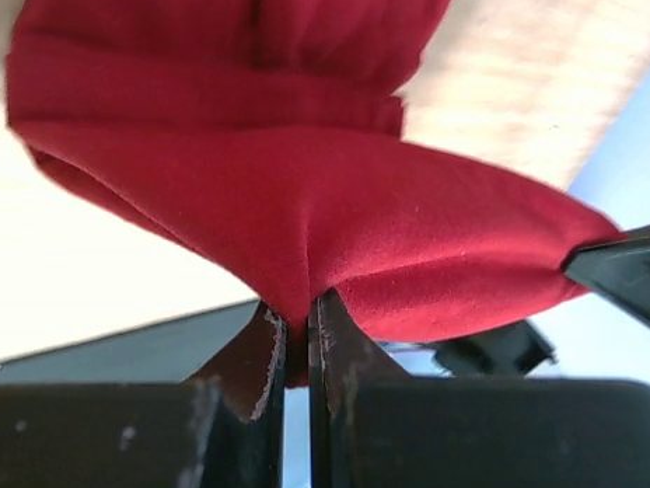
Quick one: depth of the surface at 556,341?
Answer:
Roughly 0.815 m
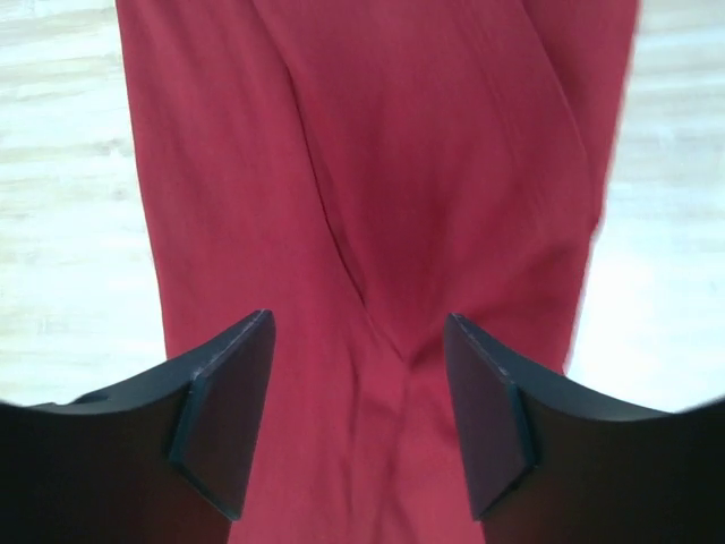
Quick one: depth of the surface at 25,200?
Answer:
Roughly 0.256 m
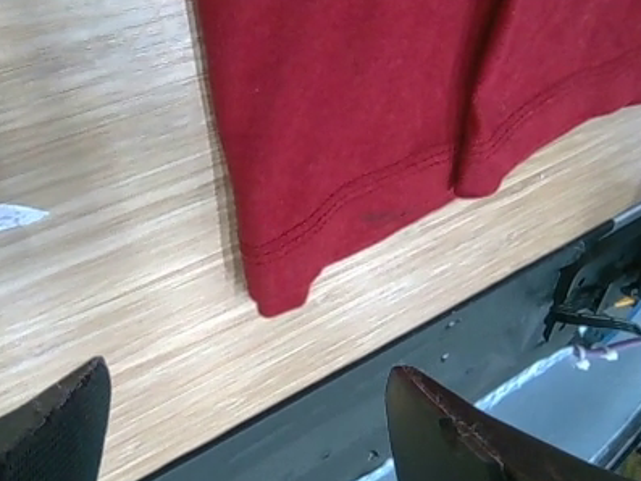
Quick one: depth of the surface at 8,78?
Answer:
Roughly 0.139 m
